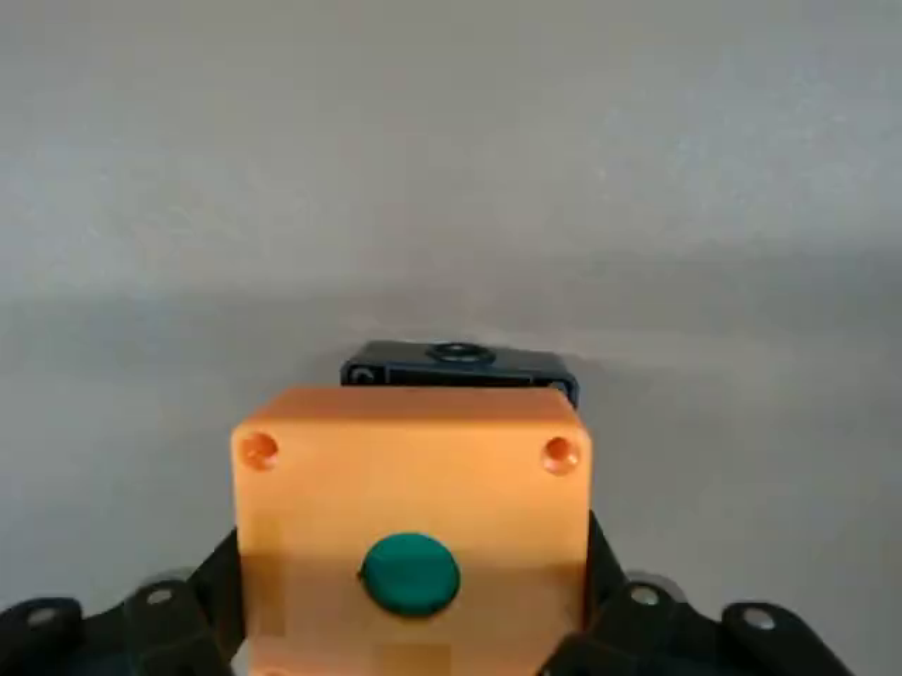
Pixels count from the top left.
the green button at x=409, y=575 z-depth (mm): 117
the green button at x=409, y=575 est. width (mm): 20
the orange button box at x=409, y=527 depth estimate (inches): 4.5
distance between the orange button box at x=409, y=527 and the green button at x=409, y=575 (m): 0.011
